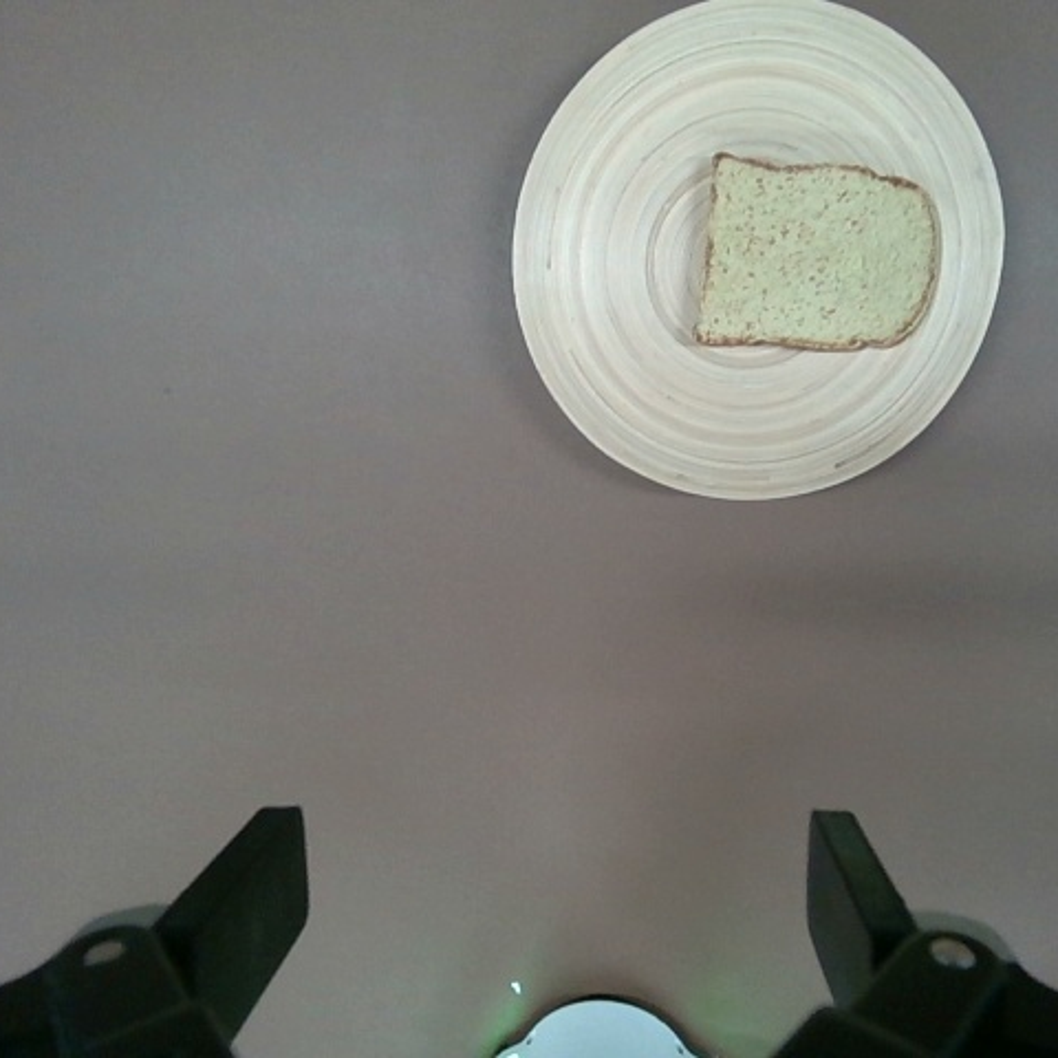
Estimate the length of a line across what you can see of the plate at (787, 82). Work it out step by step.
Physical size: about 30.3 cm
Edge pixels: (514, 250), (1001, 250)
Size in the image = 1001 - 514 = 487 px
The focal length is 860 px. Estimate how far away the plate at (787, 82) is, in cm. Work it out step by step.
Depth = focal length * physical size / size in the image = 860 * 30.3 / 487 = 53.5 cm
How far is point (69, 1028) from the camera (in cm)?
9.1
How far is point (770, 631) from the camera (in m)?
0.626
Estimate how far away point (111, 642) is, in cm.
65.6
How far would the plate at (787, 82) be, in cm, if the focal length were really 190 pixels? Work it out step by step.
Depth = focal length * physical size / size in the image = 190 * 30.3 / 487 = 11.8 cm
